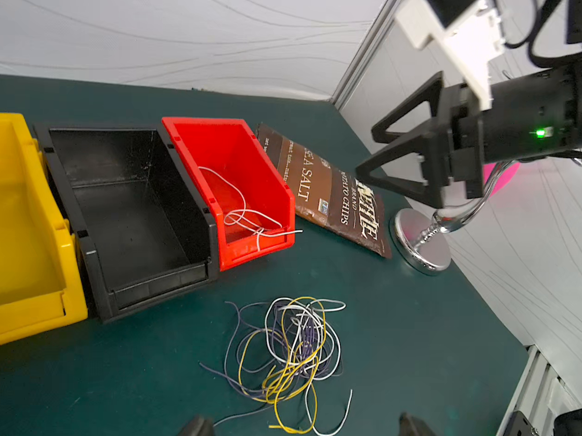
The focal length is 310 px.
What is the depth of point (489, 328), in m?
0.62
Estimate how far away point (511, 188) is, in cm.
62.7
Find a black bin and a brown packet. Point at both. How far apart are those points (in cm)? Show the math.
Black bin: pixel (130, 201), depth ≈ 37.6 cm
Brown packet: pixel (337, 203), depth ≈ 54.5 cm
Offset in the image plane ≈ 26.7 cm
Depth offset = 54.5 − 37.6 = 16.9 cm
Distance = √(offset in the image plane² + depth offset²) = √(26.7² + 16.9²) = 31.6 cm
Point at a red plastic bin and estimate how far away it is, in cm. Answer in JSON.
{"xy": [214, 144], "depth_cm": 43.2}
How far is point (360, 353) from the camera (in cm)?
43.1
